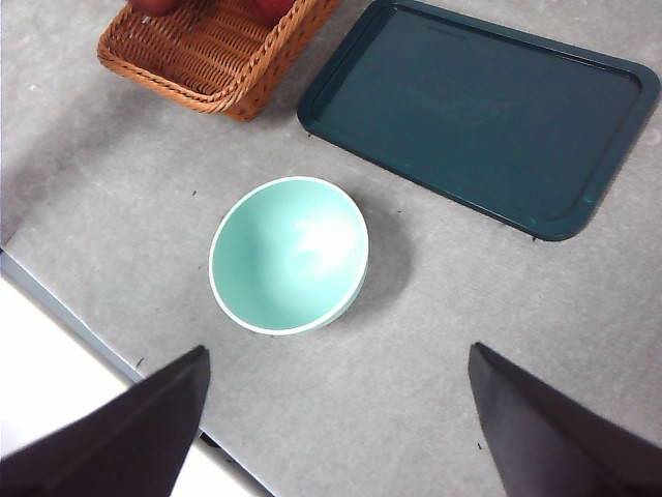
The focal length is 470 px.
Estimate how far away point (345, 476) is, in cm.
31.9
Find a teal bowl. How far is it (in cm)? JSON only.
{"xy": [290, 254], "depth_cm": 38.6}
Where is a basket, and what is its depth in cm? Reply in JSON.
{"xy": [213, 47], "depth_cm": 49.5}
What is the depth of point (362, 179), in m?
0.402
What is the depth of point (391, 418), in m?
0.325
